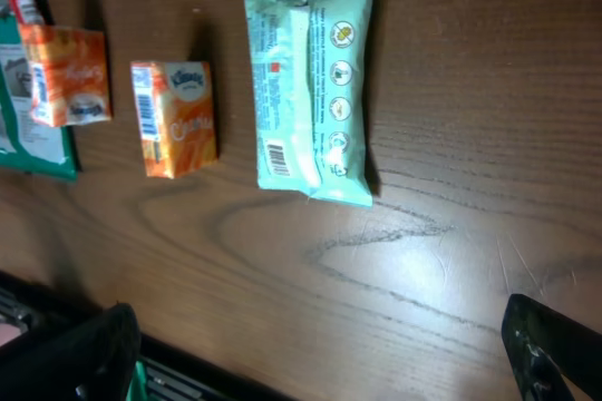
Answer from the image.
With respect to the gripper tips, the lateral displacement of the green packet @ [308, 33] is 4 mm to the left.
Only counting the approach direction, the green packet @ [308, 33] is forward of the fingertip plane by 140 mm.
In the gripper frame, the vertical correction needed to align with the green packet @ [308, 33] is 71 mm up.
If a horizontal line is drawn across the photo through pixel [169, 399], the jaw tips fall above it.
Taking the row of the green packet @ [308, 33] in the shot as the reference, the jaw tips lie below it.
